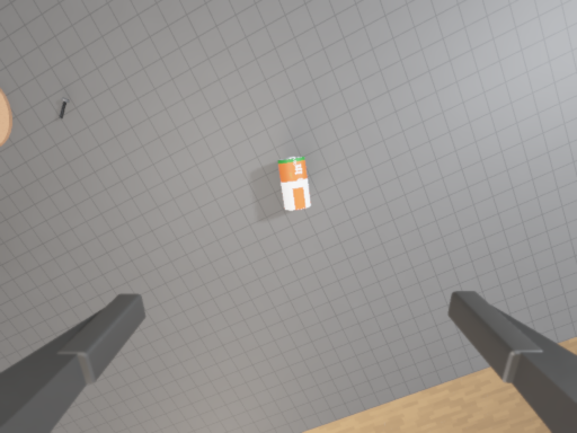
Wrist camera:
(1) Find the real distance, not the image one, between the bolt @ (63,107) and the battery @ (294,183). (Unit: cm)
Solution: I'd say 30.0 centimeters.
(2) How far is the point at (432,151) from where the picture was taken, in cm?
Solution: The point at (432,151) sits about 34.4 centimeters away.
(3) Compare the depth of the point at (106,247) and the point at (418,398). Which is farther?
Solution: The point at (418,398), I'd say.
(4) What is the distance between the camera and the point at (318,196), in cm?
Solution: Close to 36.1 centimeters.
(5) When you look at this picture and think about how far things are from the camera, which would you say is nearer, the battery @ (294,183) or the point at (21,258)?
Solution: The battery @ (294,183), I think.
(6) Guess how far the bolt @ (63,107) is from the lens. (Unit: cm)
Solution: Estimated at 33.8 centimeters.
